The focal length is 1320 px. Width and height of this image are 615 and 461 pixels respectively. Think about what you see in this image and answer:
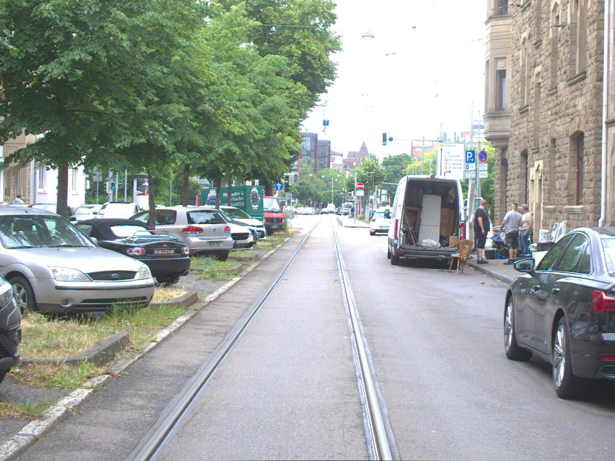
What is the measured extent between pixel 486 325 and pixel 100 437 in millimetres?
10400

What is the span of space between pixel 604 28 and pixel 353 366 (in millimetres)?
22032

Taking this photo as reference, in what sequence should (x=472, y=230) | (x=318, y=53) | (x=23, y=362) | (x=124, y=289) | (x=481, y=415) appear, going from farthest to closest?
(x=318, y=53) > (x=472, y=230) > (x=124, y=289) > (x=481, y=415) > (x=23, y=362)

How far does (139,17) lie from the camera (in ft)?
66.7

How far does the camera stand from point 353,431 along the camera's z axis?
909cm

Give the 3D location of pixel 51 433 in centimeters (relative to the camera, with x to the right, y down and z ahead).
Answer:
(-164, 129, 846)

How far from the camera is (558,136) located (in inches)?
1565

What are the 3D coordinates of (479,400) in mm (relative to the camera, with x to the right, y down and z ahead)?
(1406, 1385, 10770)

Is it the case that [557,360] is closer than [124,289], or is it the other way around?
[557,360]

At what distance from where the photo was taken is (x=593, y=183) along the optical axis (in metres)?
35.8

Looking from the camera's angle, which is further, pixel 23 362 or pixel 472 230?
pixel 472 230

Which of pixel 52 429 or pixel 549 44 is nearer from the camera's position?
pixel 52 429

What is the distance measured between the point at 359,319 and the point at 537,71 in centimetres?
2976

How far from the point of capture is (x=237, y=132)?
123ft

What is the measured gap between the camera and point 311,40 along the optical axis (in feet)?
204

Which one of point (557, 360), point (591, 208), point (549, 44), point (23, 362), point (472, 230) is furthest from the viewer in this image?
point (549, 44)

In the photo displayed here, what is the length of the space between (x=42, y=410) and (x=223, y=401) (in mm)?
1951

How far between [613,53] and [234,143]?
10729mm

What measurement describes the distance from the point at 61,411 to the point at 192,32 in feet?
42.8

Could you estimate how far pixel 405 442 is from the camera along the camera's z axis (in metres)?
8.71

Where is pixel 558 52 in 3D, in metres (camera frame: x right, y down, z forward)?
(7.62, -5.37, 39.85)

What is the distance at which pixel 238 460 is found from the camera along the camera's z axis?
316 inches

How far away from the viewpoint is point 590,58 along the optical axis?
3462 cm
